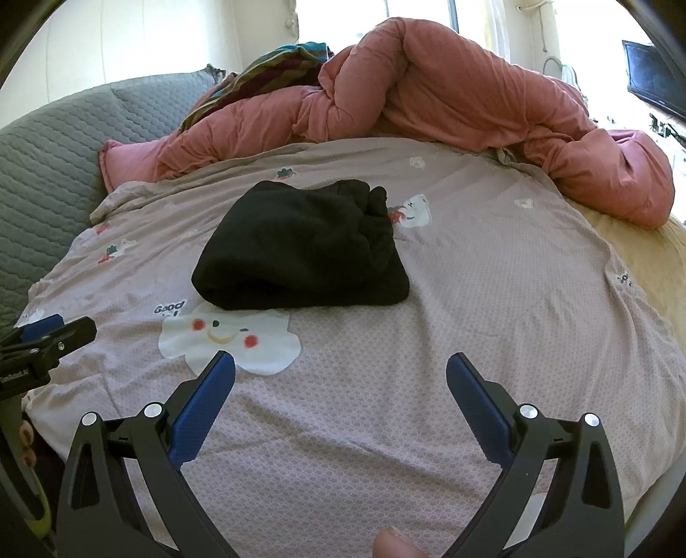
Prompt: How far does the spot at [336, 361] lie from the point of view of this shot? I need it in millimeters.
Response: Somewhere near 184 mm.

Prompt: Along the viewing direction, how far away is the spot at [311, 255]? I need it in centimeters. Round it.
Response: The spot at [311, 255] sits about 23 cm away.

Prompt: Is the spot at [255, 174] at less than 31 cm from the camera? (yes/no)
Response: no

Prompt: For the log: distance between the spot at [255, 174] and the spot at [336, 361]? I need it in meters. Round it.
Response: It's about 0.52 m.

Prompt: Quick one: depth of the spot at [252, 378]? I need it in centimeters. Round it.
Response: I'd say 17 cm.

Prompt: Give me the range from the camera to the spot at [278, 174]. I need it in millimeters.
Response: Its depth is about 549 mm.

